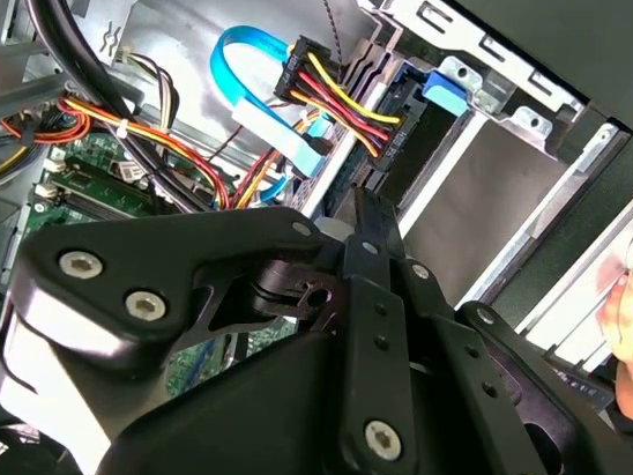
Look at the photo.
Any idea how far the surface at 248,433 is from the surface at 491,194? 22.6 cm
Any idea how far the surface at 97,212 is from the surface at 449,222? 24.1 cm
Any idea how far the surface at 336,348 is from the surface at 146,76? 28.1 cm
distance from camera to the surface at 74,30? 19.3 cm
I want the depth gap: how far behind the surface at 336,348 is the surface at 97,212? 23.8 cm
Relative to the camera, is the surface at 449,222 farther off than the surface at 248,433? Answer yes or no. Yes
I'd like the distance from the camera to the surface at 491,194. 25.6 cm
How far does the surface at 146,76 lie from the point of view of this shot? 30.8 cm
